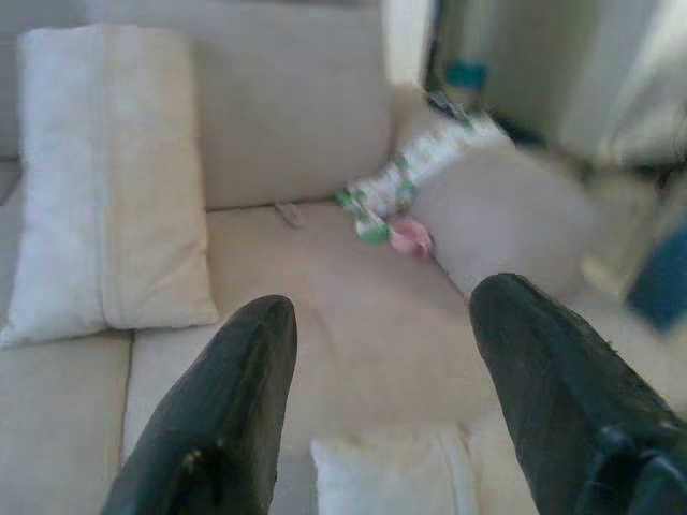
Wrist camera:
| more distant: the surface at (125, 171) or the pillow at (396, 472) | surface at (125, 171) |
| distance between the pillow at (396, 472) and the surface at (77, 64) (cm) | 77.6 |
| the surface at (199, 238) / the surface at (125, 171) distance (cm) | 15.2 |
| estimated depth of the surface at (162, 268) (cm) | 66.0 |
| the surface at (359, 277) distance from the surface at (162, 268) (cm) | 34.8 |
| Euclidean the surface at (238, 79)–the surface at (382, 421) (cm) | 70.9 |
| nearer item, the surface at (199, 238) vs the surface at (382, 421) | surface at (382, 421) |
